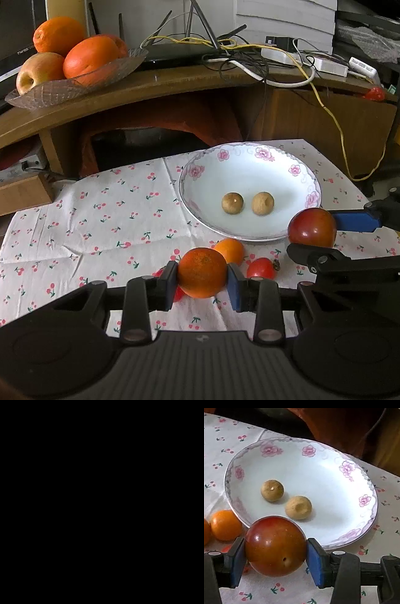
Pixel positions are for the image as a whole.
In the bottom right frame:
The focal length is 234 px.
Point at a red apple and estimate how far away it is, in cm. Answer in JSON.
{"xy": [275, 546], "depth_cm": 12.8}
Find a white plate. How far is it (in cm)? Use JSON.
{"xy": [327, 457], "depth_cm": 33.1}
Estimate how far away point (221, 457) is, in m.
0.34
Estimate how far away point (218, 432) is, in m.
0.38
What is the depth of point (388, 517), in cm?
29.3
